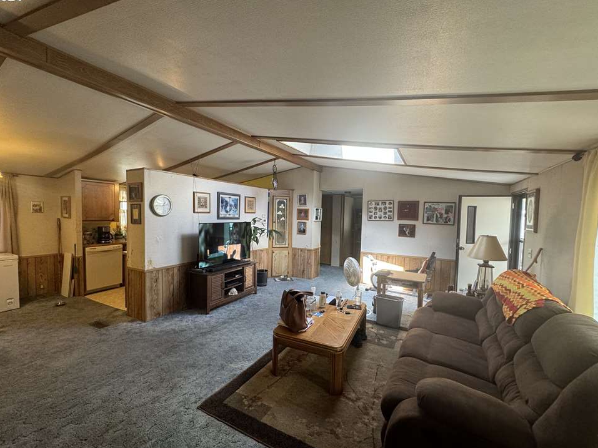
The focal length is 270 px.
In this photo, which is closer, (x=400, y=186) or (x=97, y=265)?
(x=97, y=265)

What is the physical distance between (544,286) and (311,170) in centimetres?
469

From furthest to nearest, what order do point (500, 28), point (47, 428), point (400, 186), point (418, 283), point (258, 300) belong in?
point (400, 186), point (258, 300), point (418, 283), point (47, 428), point (500, 28)

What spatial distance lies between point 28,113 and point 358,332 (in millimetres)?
4100

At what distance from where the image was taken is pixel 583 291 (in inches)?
82.0

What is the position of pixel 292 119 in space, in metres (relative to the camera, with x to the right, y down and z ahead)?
(-0.07, -1.10, 2.86)

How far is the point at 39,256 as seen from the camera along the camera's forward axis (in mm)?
4796

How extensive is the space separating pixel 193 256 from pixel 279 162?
2815 mm

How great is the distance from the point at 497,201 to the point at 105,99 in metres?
6.14

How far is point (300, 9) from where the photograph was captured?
1141mm

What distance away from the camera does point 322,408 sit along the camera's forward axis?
216cm

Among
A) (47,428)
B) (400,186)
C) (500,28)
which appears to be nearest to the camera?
(500,28)

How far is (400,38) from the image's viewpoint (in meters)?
1.20

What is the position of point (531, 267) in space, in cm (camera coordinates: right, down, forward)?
(280, 53, 327)

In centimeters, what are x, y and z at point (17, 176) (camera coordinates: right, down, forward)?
(-473, -79, 451)

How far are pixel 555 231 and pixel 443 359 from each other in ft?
6.05

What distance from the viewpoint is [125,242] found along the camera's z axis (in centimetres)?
558

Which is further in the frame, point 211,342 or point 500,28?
point 211,342

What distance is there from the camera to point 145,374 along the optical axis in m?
2.54

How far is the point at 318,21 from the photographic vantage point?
3.91 feet

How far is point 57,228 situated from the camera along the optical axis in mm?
4968

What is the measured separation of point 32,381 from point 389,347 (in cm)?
355

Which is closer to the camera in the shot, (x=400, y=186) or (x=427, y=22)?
(x=427, y=22)
